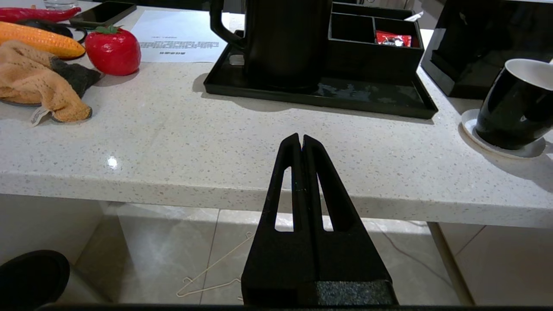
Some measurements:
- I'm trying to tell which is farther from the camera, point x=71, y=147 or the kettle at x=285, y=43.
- the kettle at x=285, y=43
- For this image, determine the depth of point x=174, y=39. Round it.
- 58 cm
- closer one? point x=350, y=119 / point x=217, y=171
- point x=217, y=171
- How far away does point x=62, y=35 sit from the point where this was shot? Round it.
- 50 cm
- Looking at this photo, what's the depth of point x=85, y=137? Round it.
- 36 cm
